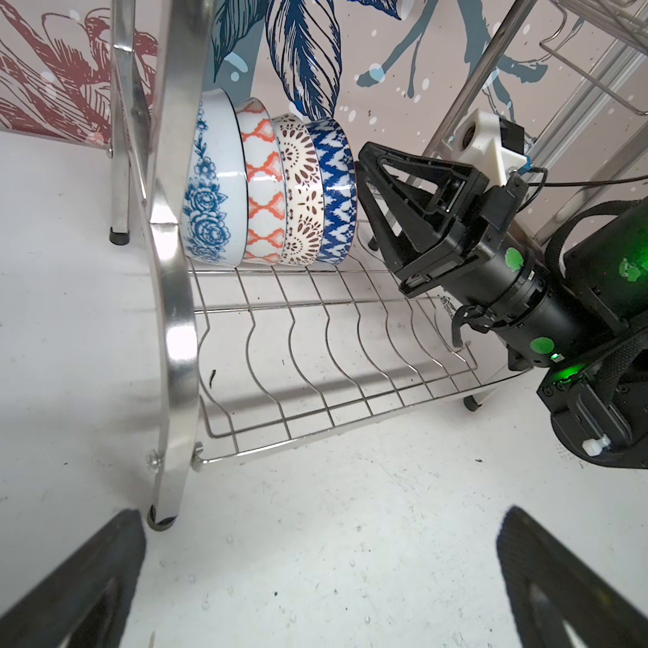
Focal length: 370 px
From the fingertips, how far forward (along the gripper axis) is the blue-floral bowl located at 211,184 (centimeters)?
Roughly 16.9 centimeters.
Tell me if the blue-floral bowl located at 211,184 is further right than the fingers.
No.
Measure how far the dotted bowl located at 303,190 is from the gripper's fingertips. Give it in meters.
Roughly 0.210 meters.
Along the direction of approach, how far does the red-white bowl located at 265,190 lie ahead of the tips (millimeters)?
Roughly 186 millimeters.
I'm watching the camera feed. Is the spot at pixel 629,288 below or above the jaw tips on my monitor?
Above.
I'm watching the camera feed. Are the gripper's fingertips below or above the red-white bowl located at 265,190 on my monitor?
Below.
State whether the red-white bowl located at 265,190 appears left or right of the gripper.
Left.
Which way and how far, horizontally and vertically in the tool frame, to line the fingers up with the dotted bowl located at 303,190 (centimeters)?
0.8 centimeters to the left and 4.7 centimeters up.
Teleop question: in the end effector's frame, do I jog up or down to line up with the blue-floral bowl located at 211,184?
Up.
